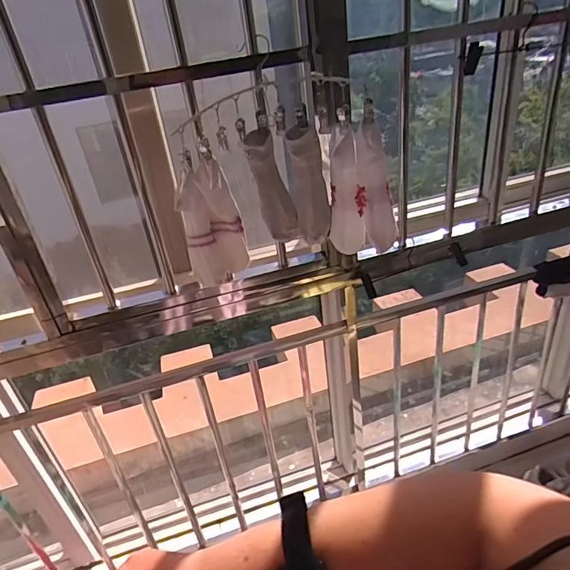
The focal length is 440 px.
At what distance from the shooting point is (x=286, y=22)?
31.57 inches

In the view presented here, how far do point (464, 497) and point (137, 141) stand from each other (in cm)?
82.1

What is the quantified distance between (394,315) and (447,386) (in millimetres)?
583

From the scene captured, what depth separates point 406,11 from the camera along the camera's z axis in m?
0.788

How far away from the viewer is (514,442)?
1535mm

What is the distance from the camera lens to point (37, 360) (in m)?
1.598

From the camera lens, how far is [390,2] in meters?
0.807

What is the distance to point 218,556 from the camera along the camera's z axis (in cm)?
33.1

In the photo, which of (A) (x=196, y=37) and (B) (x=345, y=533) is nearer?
(B) (x=345, y=533)

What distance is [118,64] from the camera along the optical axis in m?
0.791

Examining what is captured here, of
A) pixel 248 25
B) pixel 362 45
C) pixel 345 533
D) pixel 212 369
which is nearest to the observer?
pixel 345 533

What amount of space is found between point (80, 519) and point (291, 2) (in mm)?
1359

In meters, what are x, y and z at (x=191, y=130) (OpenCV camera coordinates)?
(-0.167, -0.276, 0.788)

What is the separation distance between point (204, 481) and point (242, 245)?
1245mm

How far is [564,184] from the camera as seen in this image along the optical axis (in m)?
1.114

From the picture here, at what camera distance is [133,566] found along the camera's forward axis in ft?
1.140

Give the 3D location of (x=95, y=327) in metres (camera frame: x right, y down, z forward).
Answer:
(-0.887, 0.198, 2.072)

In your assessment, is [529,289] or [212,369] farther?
[212,369]

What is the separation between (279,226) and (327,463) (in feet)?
3.454

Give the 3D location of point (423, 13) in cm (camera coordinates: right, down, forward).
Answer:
(29.6, -58.2, 94.5)

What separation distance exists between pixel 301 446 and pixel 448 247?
113.8 cm

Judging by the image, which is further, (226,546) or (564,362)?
(564,362)

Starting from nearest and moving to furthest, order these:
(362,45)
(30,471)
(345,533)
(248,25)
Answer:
(345,533) < (248,25) < (362,45) < (30,471)
